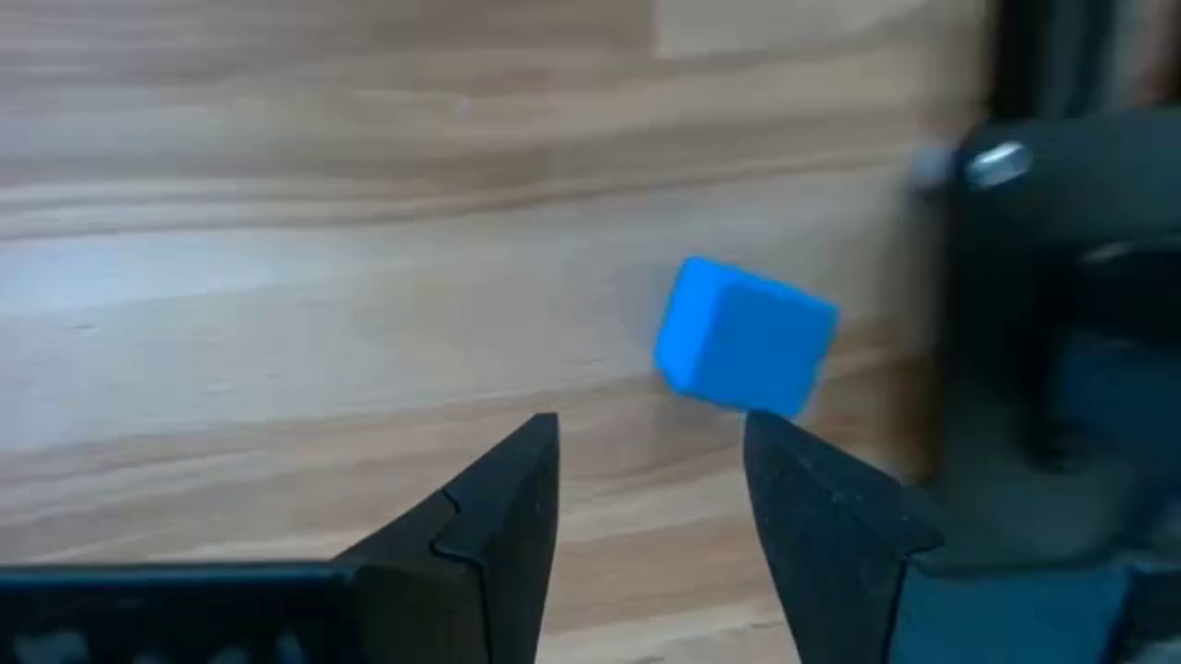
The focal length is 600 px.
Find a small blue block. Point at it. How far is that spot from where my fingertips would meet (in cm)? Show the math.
Where the fingertips would meet: pixel (658, 437), depth ≈ 10.9 cm
Small blue block: pixel (742, 336), depth ≈ 14.9 cm
Forward = object depth − fingertip depth = 14.9 − 10.9 = 4.0 cm
Right of the fingertips ≈ 2.5 cm
Down from the fingertips ≈ -1.8 cm
Distance = √(forward² + right² + down²) = √(4.0² + 2.5² + (-1.8)²) = 5.0 cm
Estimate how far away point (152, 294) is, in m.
0.15
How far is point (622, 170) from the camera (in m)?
0.16
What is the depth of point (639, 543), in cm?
19.5
